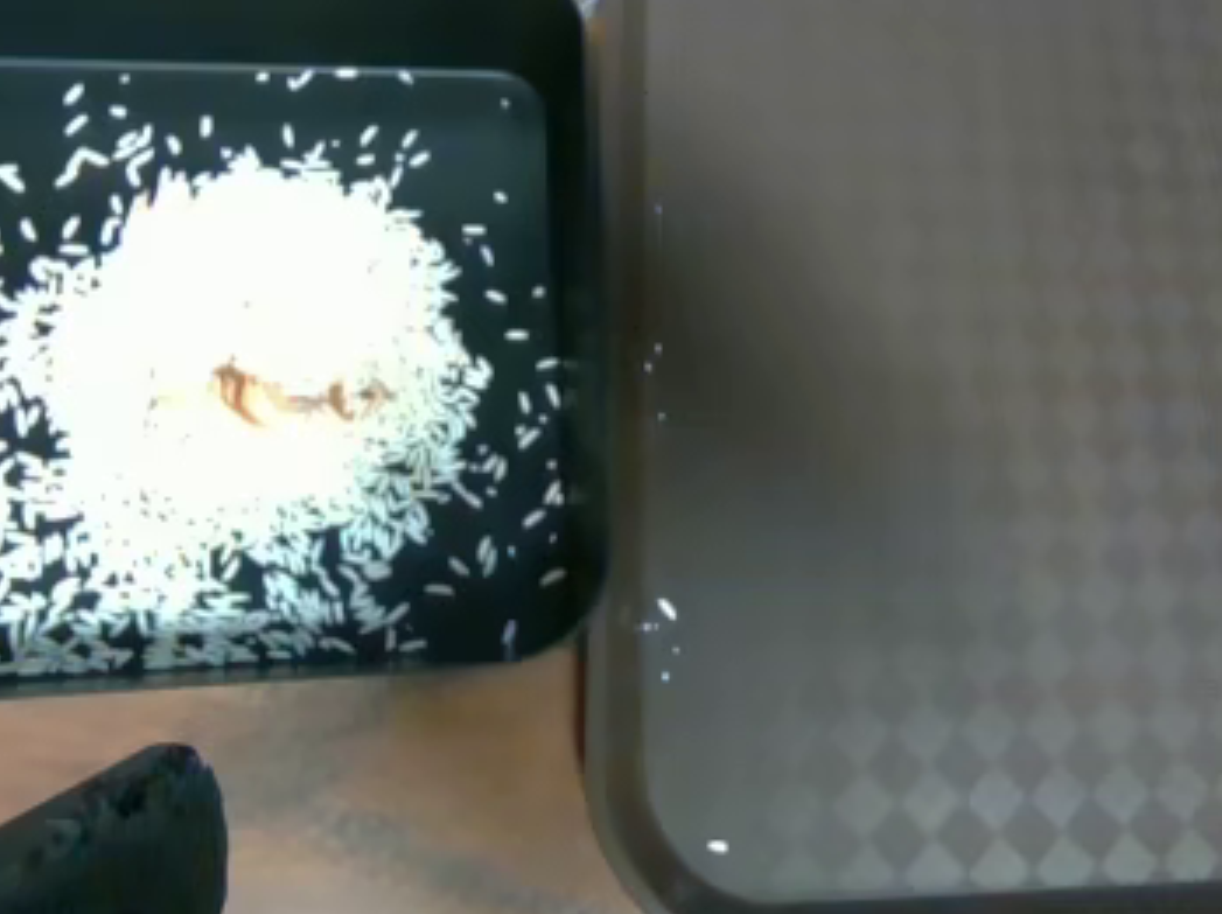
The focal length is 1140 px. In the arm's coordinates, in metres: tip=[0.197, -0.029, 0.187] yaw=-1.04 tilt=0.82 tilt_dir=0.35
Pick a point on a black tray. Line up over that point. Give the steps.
Black tray: at (313, 43)
Spot straight below the gripper: (594, 806)
Gap right in the image ≈ -0.091 m
Gap up in the image ≈ 0.200 m
Image right, in the arm's axes = (cos(yaw), sin(yaw)) = (cos(-1.04), sin(-1.04)) = (0.506, -0.862)
Image up, in the arm's axes = (-sin(yaw), cos(yaw)) = (0.862, 0.506)
Move = gap right · image right + gap up · image up = -0.091 · (0.506, -0.862) + 0.200 · (0.862, 0.506) = (0.126, 0.180) m
Target = tip + move = (0.197, -0.029) + (0.126, 0.180) = (0.323, 0.151) m
Distance to move = √(0.126² + 0.180²) = 0.220 m
Lined up before the move (within 0.02 m)? 0.220 ≥ 0.02, so no
